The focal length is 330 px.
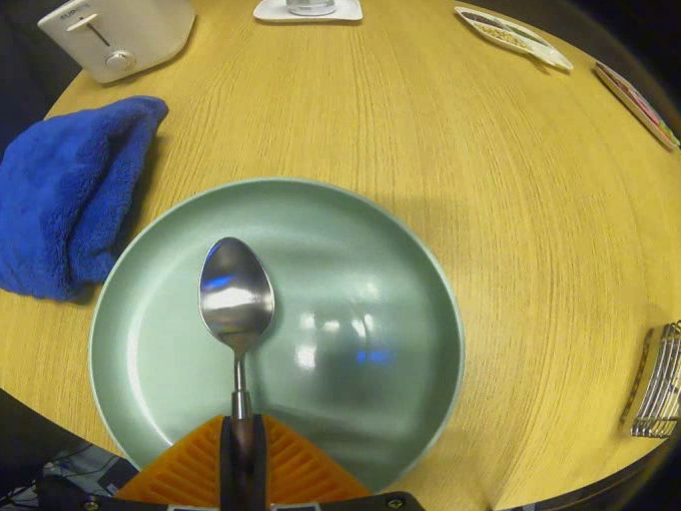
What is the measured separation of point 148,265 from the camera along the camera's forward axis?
0.561 feet

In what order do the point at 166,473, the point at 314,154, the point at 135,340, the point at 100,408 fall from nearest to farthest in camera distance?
the point at 166,473
the point at 100,408
the point at 135,340
the point at 314,154

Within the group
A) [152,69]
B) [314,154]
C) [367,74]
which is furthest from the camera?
[152,69]

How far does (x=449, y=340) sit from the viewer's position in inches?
5.78

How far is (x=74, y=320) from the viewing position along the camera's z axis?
17.7cm

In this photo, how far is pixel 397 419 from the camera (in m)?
0.144

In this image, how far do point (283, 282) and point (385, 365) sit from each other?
0.075 m

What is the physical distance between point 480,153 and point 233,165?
0.186 metres

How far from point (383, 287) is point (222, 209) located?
0.336 ft

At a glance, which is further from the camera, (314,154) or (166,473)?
(314,154)

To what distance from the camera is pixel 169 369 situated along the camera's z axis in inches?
6.28

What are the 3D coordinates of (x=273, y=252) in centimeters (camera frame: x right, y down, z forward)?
(-3.7, -0.2, 18.3)

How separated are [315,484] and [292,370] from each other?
86 millimetres

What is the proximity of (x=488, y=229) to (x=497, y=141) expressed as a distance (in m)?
0.095

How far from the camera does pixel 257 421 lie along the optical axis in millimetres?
119

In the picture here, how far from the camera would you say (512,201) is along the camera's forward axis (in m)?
0.211

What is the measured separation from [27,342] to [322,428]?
25.3 cm

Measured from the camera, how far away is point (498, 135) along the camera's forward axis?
0.233m

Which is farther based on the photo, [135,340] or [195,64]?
[195,64]

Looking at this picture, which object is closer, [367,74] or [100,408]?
[100,408]

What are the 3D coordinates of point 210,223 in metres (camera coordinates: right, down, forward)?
(-0.075, -0.023, 0.182)

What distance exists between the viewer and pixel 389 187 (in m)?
0.215

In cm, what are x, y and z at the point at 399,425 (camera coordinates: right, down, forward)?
(3.5, 9.3, 14.2)
